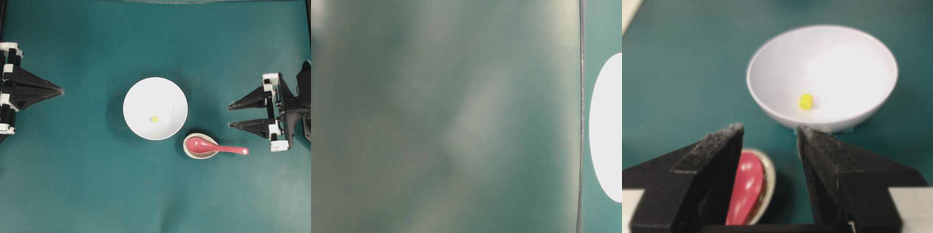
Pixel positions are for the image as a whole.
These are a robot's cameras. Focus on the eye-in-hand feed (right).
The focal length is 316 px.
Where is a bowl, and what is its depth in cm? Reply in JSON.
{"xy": [822, 75], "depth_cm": 39.5}
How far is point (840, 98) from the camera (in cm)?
38.0
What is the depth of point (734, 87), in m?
0.42
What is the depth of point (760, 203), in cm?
28.1
